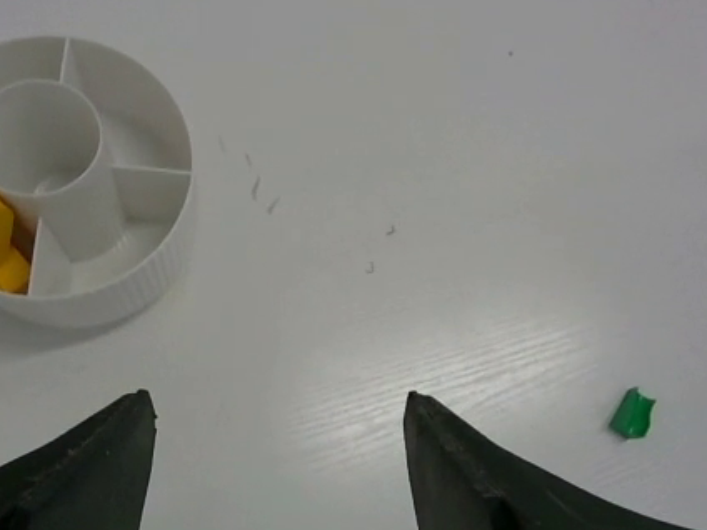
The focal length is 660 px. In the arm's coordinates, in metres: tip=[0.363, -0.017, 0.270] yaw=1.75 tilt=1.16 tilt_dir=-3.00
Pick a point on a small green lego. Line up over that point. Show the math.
Small green lego: at (631, 420)
Where the gripper would land: (255, 481)
Offset right in the picture ≈ 0.245 m
Offset up in the picture ≈ 0.038 m
Picture right, in the arm's axes = (cos(yaw), sin(yaw)) = (cos(1.75), sin(1.75)) = (-0.178, 0.984)
Picture up, in the arm's axes = (-sin(yaw), cos(yaw)) = (-0.984, -0.178)
Move = offset right · picture right + offset up · picture up = 0.245 · (-0.178, 0.984) + 0.038 · (-0.984, -0.178) = (-0.081, 0.234) m
New position = tip + move = (0.363, -0.017) + (-0.081, 0.234) = (0.282, 0.217) m
Distance to move = √((-0.081)² + 0.234²) = 0.248 m
Lined up to begin with (within 0.02 m)? 0.248 ≥ 0.02, so no
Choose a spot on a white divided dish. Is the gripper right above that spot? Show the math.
White divided dish: at (75, 135)
Where the gripper would land: (255, 481)
Offset right in the picture ≈ -0.102 m
Offset up in the picture ≈ 0.176 m
Picture right, in the arm's axes = (cos(yaw), sin(yaw)) = (cos(1.75), sin(1.75)) = (-0.178, 0.984)
Picture up, in the arm's axes = (-sin(yaw), cos(yaw)) = (-0.984, -0.178)
Move = offset right · picture right + offset up · picture up = -0.102 · (-0.178, 0.984) + 0.176 · (-0.984, -0.178) = (-0.155, -0.132) m
New position = tip + move = (0.363, -0.017) + (-0.155, -0.132) = (0.208, -0.149) m
Distance to move = √((-0.155)² + (-0.132)²) = 0.204 m
Lined up (within 0.02 m)? 0.204 ≥ 0.02, so no
